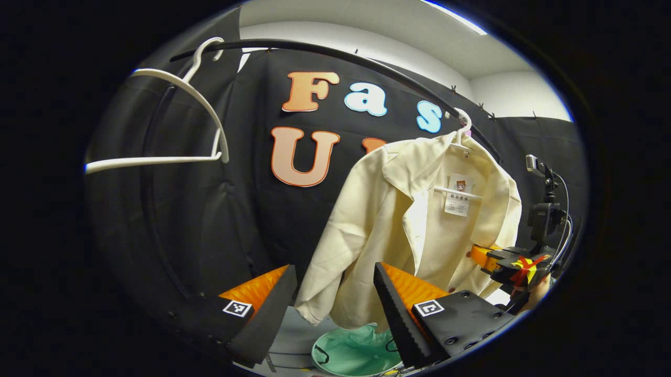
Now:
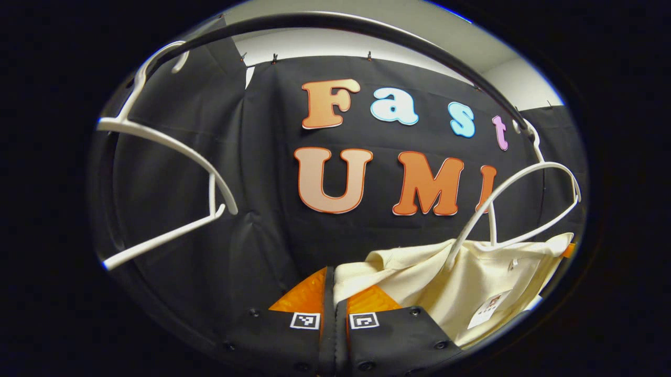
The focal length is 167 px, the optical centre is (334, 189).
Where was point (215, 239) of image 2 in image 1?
[191, 206]
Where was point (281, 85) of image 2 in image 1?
[270, 72]
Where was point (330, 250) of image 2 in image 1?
[296, 221]
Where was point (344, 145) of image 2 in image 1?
[316, 128]
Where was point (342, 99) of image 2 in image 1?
[321, 88]
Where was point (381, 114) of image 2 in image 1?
[353, 105]
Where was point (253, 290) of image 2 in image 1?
[223, 257]
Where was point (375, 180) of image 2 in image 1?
[340, 160]
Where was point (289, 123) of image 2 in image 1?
[271, 105]
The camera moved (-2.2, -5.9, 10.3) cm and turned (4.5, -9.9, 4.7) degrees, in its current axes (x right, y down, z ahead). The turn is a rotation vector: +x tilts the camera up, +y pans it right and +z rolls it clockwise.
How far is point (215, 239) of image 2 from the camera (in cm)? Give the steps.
Match in image 1: (191, 206)
Lens distortion: too large to triangulate
Estimated depth ≈ 49.8 cm
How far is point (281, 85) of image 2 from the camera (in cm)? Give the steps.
Match in image 1: (270, 72)
Lens distortion: too large to triangulate
Estimated depth ≈ 67.8 cm
